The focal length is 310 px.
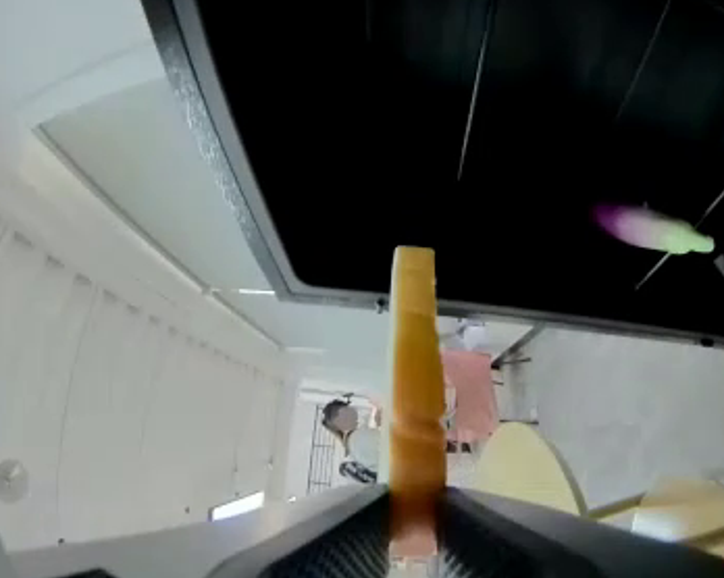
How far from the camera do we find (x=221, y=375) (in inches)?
125.48

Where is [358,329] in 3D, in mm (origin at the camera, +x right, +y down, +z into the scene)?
(-35, 377, 2936)

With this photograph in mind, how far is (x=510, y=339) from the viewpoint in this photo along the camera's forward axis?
2073mm

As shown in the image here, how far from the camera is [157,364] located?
7.580 feet

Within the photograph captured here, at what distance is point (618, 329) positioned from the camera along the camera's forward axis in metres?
0.26

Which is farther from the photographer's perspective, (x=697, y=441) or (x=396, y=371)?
(x=697, y=441)

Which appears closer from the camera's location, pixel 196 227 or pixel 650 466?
pixel 650 466

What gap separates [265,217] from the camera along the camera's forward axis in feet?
0.78

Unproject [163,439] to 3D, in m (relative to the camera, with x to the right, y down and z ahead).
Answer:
(-1.682, 1.166, 2.248)

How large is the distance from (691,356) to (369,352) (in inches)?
125.31

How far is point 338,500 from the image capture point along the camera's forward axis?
0.09 meters

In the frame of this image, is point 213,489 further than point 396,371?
Yes

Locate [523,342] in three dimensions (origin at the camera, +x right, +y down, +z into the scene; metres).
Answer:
(1.189, 0.375, 2.093)

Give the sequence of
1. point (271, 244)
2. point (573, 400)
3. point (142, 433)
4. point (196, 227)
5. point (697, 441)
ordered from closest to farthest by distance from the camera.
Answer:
1. point (271, 244)
2. point (697, 441)
3. point (573, 400)
4. point (196, 227)
5. point (142, 433)

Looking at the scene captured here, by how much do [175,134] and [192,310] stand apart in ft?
5.72

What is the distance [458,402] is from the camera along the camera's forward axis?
185.6 cm

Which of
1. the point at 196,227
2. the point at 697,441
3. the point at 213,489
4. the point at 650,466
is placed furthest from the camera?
the point at 213,489

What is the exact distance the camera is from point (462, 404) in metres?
1.85

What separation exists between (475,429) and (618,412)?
103.2 cm

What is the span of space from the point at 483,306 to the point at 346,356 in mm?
3679

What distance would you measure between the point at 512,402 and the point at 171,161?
2.67m

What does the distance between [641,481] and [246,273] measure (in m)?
2.42

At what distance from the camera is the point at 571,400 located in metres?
1.36
